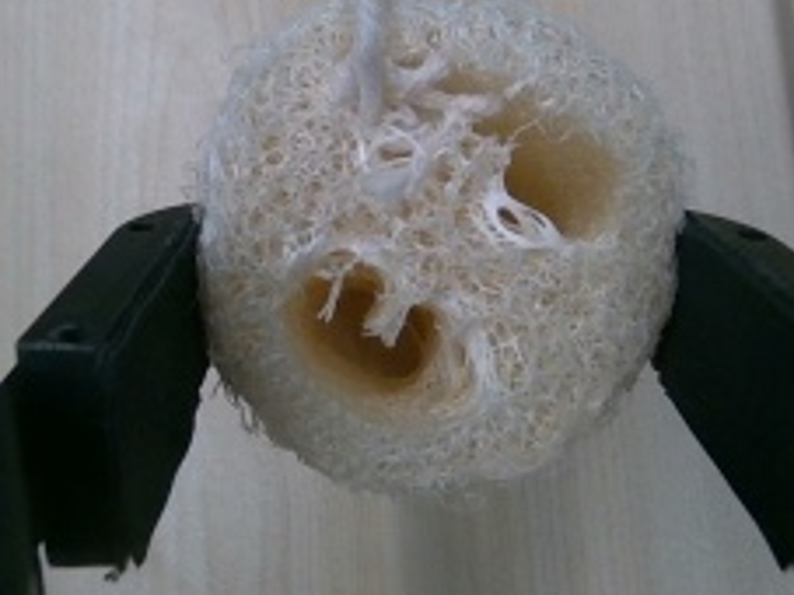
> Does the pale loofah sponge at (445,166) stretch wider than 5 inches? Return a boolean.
false
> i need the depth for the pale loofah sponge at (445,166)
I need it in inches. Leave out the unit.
3.3
